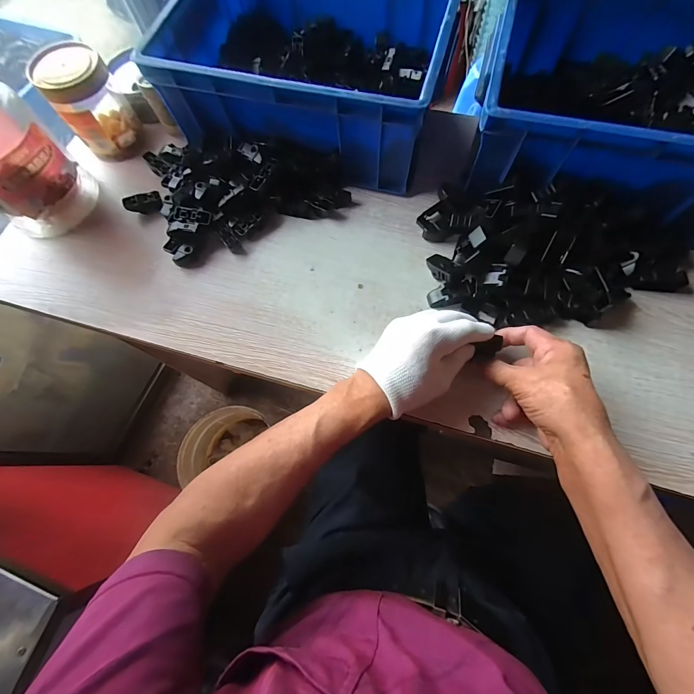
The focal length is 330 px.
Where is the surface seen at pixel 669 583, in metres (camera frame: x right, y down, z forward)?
(0.211, 0.155, 0.217)

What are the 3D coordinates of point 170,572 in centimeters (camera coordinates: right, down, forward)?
(-13.7, 17.5, 25.8)

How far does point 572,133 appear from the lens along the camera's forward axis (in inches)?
12.80

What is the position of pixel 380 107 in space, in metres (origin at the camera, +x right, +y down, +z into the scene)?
(0.034, -0.247, 0.342)

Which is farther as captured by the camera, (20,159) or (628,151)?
(20,159)

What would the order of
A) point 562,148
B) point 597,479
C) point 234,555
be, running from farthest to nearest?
point 562,148
point 234,555
point 597,479

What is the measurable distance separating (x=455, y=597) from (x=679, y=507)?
1347mm

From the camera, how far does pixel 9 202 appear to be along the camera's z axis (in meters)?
0.40

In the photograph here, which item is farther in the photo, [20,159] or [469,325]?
[20,159]

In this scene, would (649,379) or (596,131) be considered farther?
(649,379)

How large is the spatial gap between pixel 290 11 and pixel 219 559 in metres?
0.71

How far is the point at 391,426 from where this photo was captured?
0.58 meters

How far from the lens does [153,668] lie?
207 millimetres

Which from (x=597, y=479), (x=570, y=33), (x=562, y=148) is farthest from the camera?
(x=570, y=33)

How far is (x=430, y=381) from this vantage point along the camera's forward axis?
30.8 centimetres

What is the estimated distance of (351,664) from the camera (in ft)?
0.80

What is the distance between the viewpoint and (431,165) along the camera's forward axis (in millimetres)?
457

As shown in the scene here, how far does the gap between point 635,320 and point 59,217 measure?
0.73 meters

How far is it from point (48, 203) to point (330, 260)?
36.0 centimetres

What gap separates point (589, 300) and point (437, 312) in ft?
0.58

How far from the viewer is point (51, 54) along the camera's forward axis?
407 millimetres

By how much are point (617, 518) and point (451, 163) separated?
17.11 inches

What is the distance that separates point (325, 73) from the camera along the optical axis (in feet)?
1.58
